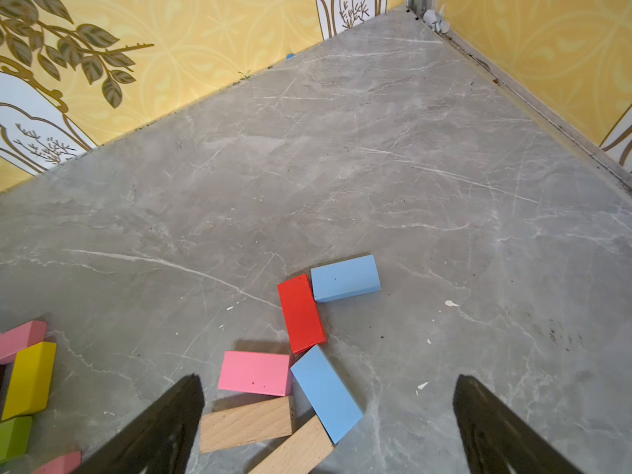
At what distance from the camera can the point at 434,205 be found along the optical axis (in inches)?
10.71

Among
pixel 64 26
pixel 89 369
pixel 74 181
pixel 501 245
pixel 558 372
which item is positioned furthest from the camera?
pixel 74 181

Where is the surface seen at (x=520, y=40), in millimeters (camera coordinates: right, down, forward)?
(267, -240, 344)

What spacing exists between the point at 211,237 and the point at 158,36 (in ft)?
1.018

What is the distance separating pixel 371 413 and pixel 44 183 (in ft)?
1.881

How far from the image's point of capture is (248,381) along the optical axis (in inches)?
8.83

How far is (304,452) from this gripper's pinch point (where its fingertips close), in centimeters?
13.8

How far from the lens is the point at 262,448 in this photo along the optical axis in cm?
21.5

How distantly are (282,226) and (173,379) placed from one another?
0.573 ft

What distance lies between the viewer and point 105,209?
0.383m

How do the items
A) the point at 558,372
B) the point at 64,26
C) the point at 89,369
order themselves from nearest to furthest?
the point at 558,372 → the point at 89,369 → the point at 64,26

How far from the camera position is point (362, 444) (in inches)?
7.84

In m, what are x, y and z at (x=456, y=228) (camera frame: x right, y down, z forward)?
(0.136, -0.007, 0.256)

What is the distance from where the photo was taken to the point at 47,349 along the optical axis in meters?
0.288

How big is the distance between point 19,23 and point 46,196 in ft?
0.692

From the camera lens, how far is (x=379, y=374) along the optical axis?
0.216 meters

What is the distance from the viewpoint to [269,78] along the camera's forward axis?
432 millimetres

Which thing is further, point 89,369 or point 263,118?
point 263,118

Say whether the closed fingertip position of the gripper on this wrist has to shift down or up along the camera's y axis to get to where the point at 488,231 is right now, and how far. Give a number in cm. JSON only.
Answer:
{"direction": "up", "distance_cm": 5.6}

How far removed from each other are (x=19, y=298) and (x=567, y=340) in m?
0.581

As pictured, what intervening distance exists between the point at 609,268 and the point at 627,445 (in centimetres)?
12.0

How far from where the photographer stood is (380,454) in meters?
0.195

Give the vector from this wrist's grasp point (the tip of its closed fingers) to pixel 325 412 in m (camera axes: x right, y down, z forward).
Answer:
(0.005, 0.072, 0.106)

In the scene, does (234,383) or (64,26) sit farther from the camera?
(64,26)

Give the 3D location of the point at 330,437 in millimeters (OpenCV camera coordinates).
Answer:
(11, 136, 193)

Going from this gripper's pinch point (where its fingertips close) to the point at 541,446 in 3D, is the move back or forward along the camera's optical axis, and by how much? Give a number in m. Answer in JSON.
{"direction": "back", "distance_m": 0.032}

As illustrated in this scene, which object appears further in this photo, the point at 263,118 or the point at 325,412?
the point at 263,118
